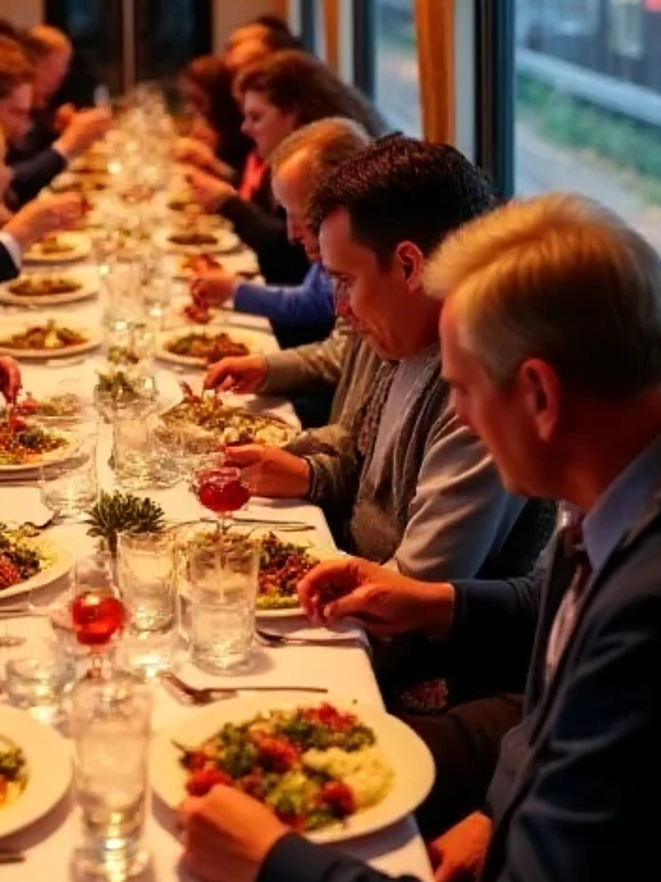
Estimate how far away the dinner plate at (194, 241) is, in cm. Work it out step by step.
Endpoints: (160, 242), (237, 241)
Actual span ≈ 27.1 cm
Span in the image = √((237 - 160)² + (242 - 241)²) = 77 px
Focal length ≈ 1720 px
Distance = focal length × actual span / span in the image = 1720 × 27.1 / 77 = 605.4 cm
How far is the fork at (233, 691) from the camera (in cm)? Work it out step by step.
Endpoints: (158, 676), (327, 694)
Actual span ≈ 22.3 cm
Span in the image = √((327 - 158)² + (694 - 676)²) = 170 px
Distance = focal length × actual span / span in the image = 1720 × 22.3 / 170 = 225.6 cm
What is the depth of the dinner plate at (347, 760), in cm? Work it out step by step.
Endpoints: (155, 737), (431, 789)
Actual span ≈ 33.1 cm
Span in the image = √((431 - 155)² + (789 - 737)²) = 281 px
Distance = focal length × actual span / span in the image = 1720 × 33.1 / 281 = 202.6 cm
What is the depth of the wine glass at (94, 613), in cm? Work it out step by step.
Endpoints: (79, 561), (115, 670)
Actual span ≈ 14.9 cm
Span in the image = √((115 - 79)² + (670 - 561)²) = 115 px
Distance = focal length × actual span / span in the image = 1720 × 14.9 / 115 = 222.9 cm
